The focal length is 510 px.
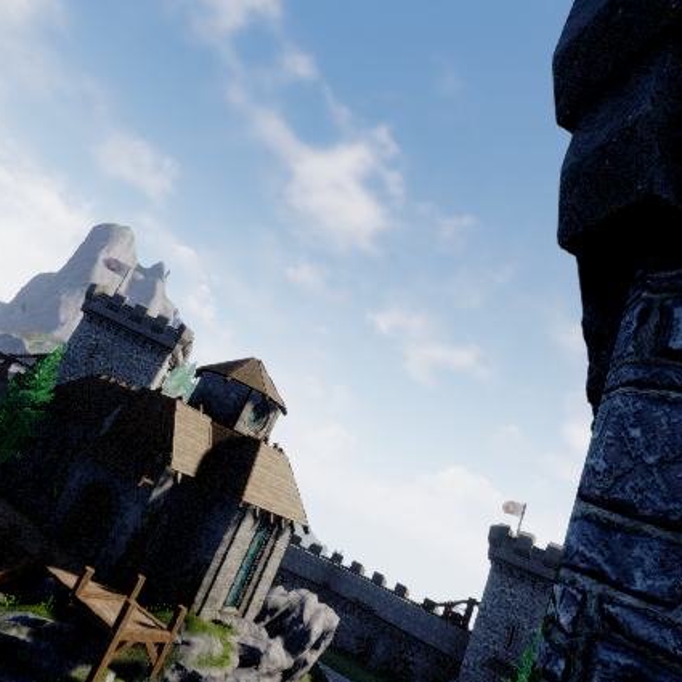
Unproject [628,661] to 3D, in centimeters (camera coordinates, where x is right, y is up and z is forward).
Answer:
(148, -166, 272)

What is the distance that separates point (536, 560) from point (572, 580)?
5111 centimetres

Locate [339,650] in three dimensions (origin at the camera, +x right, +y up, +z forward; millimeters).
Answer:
(-279, -31721, 53104)

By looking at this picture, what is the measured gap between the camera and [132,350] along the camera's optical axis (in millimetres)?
54305

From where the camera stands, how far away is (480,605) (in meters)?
48.4

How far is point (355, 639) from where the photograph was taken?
2158 inches

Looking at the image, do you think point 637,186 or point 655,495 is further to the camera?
point 637,186

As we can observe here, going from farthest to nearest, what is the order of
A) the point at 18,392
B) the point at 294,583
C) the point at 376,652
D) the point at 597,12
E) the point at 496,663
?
the point at 294,583 → the point at 376,652 → the point at 496,663 → the point at 18,392 → the point at 597,12

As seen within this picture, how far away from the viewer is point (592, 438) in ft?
11.9

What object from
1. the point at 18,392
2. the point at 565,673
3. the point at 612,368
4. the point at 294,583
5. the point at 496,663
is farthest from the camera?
the point at 294,583

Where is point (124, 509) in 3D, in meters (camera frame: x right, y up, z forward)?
(-10.82, -8.37, 25.32)

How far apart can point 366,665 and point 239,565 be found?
106ft

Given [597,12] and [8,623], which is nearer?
[597,12]

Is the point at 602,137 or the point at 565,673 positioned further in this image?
the point at 602,137

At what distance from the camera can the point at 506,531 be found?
4998 cm

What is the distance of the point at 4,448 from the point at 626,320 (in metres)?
37.1

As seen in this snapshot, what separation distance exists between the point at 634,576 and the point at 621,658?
41 cm

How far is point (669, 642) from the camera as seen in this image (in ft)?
8.83

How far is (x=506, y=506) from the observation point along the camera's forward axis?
5765 cm

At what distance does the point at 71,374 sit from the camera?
52.1m

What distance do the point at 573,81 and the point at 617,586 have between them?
3.99m

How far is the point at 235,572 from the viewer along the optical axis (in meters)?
26.9

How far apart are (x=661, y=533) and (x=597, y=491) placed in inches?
15.6
